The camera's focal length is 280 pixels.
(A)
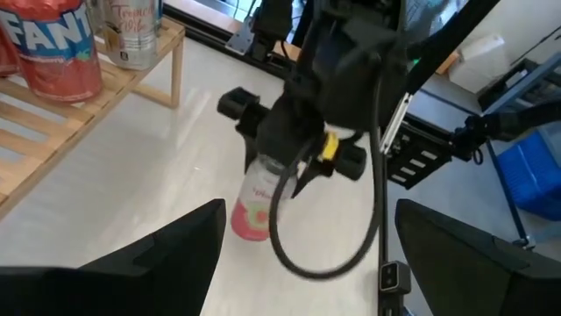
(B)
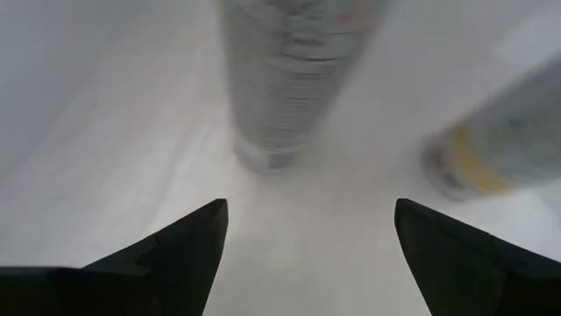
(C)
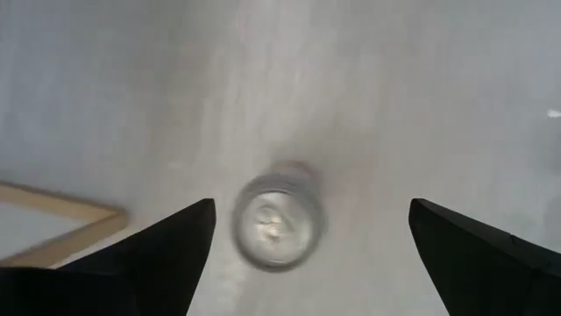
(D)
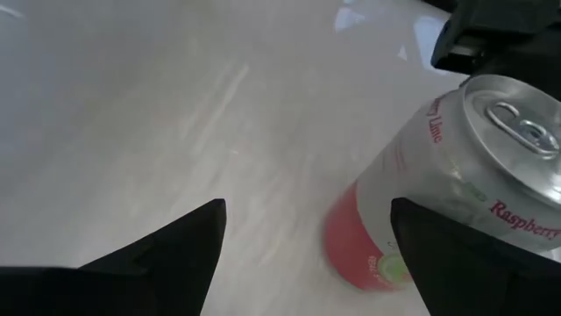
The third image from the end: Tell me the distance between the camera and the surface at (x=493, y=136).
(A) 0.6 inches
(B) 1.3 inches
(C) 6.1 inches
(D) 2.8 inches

(C)

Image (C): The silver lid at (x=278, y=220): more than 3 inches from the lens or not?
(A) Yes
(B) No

(A)

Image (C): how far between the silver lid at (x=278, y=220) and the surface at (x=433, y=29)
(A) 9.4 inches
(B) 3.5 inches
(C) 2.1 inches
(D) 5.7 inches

(A)

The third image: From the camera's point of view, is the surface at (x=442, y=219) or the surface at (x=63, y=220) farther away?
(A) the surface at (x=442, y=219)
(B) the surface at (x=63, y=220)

(B)

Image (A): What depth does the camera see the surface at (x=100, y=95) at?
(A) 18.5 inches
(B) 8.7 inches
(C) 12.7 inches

(C)

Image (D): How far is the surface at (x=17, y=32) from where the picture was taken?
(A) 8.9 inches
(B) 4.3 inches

(A)

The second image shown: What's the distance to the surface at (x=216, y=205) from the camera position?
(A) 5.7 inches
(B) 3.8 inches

(B)

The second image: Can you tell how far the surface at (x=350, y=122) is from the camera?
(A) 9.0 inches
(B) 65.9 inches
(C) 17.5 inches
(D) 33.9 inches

(A)

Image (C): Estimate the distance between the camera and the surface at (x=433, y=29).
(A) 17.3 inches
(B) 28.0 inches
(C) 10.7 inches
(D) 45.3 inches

(C)

